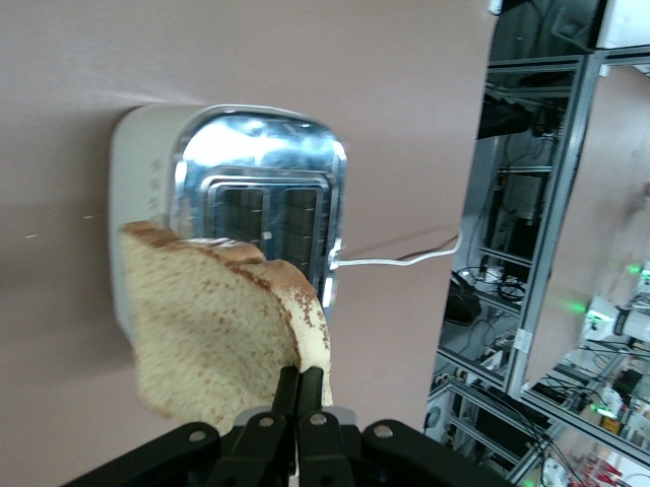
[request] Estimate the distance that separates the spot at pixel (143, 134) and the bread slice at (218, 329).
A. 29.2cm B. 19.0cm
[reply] B. 19.0cm
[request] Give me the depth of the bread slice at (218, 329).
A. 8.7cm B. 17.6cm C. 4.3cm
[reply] B. 17.6cm
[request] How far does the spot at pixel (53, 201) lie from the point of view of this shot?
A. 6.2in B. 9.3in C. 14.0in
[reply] C. 14.0in
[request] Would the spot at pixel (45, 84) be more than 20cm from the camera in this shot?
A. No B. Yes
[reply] B. Yes
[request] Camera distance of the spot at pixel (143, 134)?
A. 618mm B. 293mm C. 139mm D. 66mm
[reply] B. 293mm
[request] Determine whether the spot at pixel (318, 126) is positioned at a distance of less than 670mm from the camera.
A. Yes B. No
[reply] A. Yes
